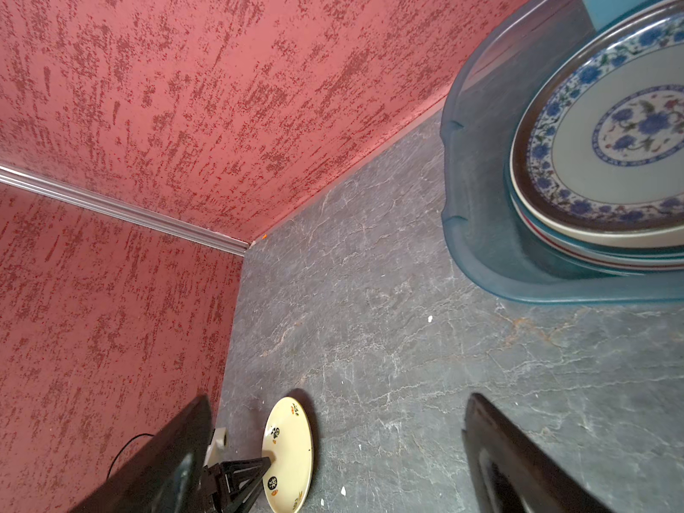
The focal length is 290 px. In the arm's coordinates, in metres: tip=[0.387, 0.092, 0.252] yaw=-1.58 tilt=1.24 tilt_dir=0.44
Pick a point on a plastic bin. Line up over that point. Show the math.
Plastic bin: at (499, 253)
Going straight down, the gripper lands at: (573, 424)
Error right in the image ≈ -0.009 m
Error up in the image ≈ 0.146 m
Image right, in the arm's axes = (cos(yaw), sin(yaw)) = (cos(-1.58), sin(-1.58)) = (-0.009, -1.000)
Image up, in the arm's axes = (-sin(yaw), cos(yaw)) = (1.000, -0.009)
Move = error right · image right + error up · image up = -0.009 · (-0.009, -1.000) + 0.146 · (1.000, -0.009) = (0.146, 0.008) m
Target = tip + move = (0.387, 0.092) + (0.146, 0.008) = (0.533, 0.100) m
Distance to move = √(0.146² + 0.008²) = 0.146 m
Lined up to begin with (within 0.02 m)? 0.146 ≥ 0.02, so no
